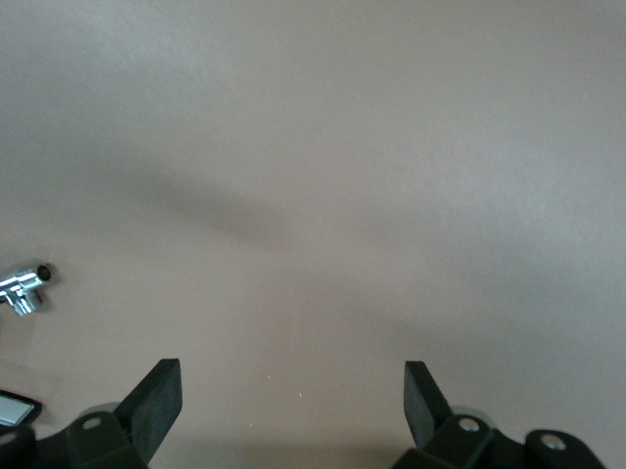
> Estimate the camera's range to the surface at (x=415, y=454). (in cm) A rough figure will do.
9
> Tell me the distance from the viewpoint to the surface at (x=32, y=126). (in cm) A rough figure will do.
30
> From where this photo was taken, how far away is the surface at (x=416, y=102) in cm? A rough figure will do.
29
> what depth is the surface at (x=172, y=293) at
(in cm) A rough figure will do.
33
